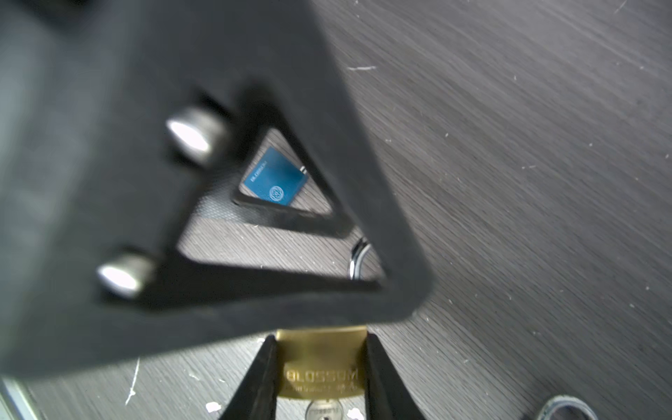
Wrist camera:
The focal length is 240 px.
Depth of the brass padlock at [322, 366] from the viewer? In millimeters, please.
87 mm.
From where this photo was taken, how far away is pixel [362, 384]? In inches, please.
3 in.
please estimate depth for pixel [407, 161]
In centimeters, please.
18 cm.
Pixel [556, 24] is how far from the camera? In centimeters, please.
17 cm.
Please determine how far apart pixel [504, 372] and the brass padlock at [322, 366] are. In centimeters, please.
14 cm.
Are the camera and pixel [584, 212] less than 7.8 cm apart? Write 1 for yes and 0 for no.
0
